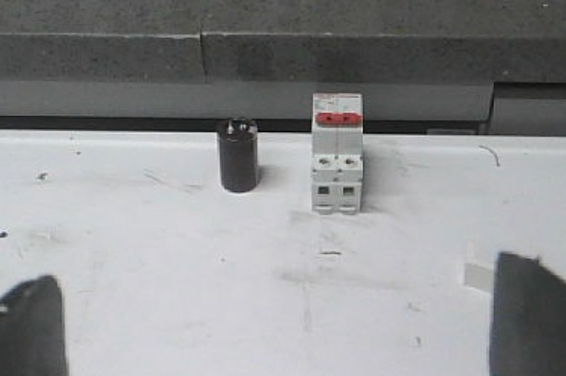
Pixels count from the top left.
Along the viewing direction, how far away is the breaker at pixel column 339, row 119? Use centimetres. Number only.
50.5
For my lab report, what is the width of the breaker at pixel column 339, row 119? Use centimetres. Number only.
3.4
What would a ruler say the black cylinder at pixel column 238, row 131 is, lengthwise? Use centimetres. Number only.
5.7
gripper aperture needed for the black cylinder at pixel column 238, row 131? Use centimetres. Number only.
2.7
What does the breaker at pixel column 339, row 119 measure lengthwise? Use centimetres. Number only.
8.3
